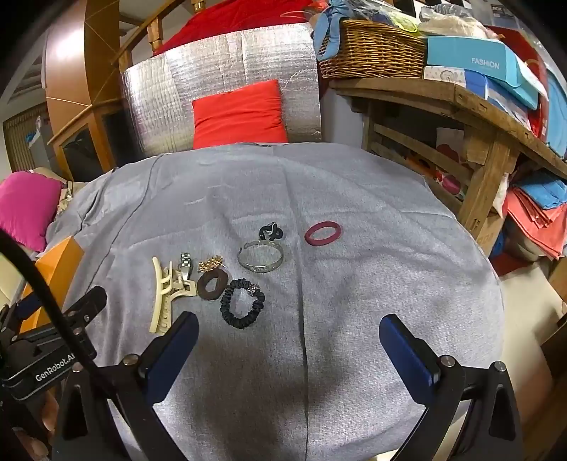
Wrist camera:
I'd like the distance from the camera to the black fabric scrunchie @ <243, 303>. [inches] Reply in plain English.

Its depth is about 9.2in.

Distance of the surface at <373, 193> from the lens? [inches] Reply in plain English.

Looks like 15.6in.

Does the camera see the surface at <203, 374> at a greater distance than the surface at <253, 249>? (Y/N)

N

